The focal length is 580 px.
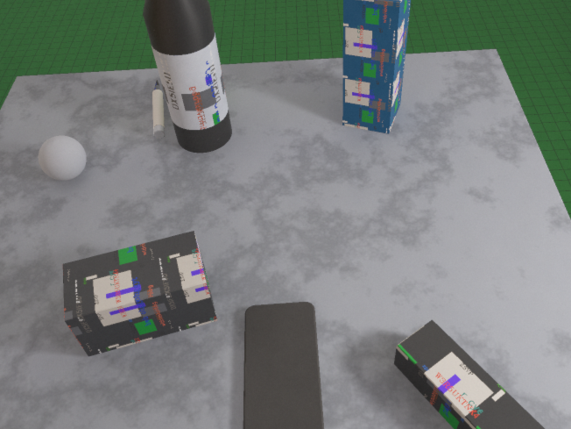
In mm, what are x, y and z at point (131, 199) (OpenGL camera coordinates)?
(-192, 19, -731)

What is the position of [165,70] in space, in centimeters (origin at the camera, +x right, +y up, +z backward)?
(-14.1, 16.9, -69.1)

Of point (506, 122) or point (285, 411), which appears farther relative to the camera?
point (506, 122)

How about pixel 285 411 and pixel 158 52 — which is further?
pixel 158 52

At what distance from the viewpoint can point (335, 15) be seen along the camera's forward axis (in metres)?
2.534

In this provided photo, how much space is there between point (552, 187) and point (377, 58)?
0.862 feet

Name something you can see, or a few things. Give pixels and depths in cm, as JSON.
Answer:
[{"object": "ball", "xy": [62, 158], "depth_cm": 72.2}, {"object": "phone", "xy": [282, 379], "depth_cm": 54.8}, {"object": "box", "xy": [375, 47], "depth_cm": 69.0}]

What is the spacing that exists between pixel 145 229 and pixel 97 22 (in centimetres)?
222.0

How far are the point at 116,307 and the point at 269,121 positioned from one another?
37.1 cm

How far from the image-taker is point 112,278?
1.850ft

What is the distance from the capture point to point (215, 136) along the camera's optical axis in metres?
0.766

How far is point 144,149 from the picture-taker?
79.2 cm

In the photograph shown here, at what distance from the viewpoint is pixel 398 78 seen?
74.6 cm

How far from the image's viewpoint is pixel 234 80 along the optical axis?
884 millimetres

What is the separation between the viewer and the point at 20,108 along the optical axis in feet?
2.862

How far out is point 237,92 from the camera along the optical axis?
0.863m

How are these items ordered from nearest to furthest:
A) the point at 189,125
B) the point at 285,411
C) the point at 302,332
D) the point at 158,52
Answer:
1. the point at 285,411
2. the point at 302,332
3. the point at 158,52
4. the point at 189,125

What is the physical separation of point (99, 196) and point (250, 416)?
0.357 m
